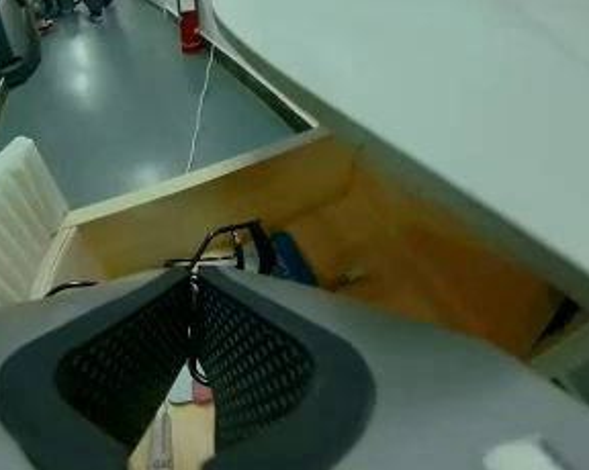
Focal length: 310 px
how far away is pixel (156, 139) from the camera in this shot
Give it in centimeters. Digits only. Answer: 112.2
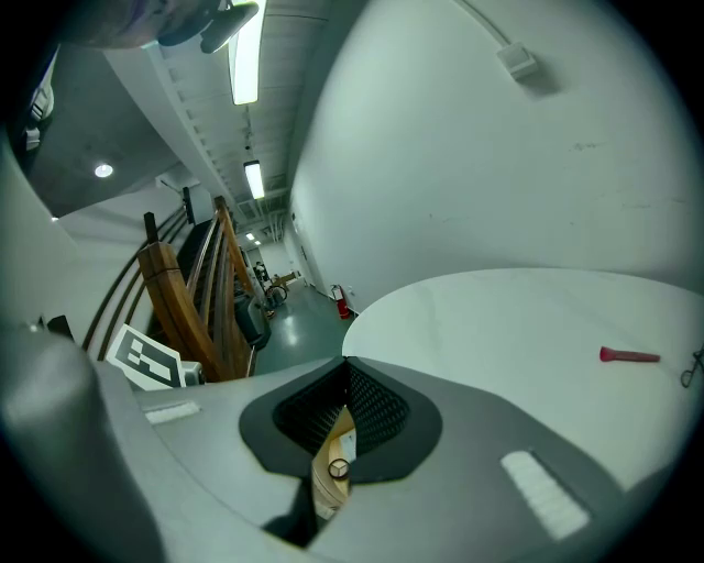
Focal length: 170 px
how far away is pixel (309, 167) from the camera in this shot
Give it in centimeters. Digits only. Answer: 160.6
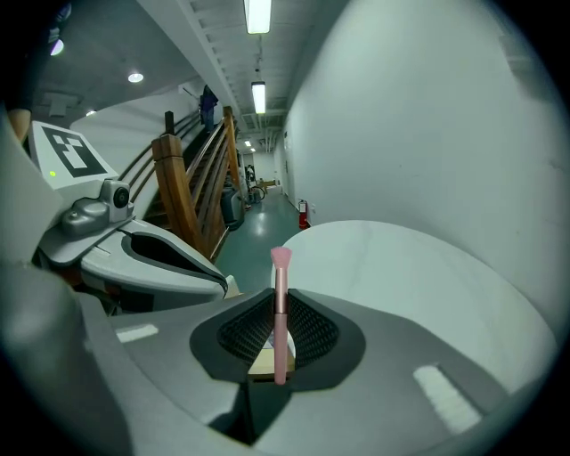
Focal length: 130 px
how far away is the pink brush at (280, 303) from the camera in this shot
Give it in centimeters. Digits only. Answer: 10.3
